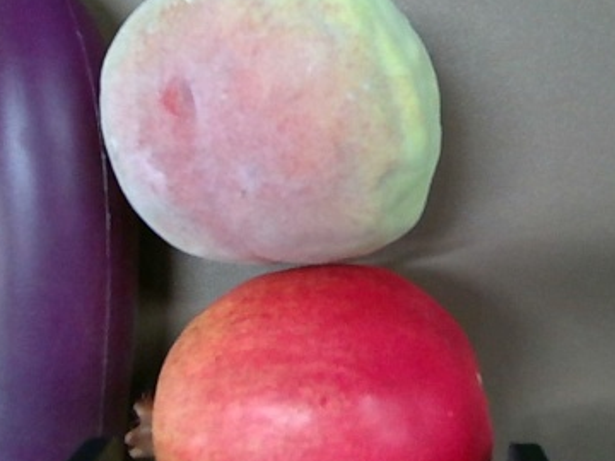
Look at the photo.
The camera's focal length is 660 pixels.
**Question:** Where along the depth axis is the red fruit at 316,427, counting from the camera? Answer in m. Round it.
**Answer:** 0.13m

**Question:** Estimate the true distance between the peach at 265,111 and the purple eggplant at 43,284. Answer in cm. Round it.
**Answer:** 9cm

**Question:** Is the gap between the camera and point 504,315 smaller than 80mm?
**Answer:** no

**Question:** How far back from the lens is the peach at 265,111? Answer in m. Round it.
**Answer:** 0.13m

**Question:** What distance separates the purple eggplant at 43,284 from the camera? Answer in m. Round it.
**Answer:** 0.18m

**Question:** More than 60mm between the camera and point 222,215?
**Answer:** yes

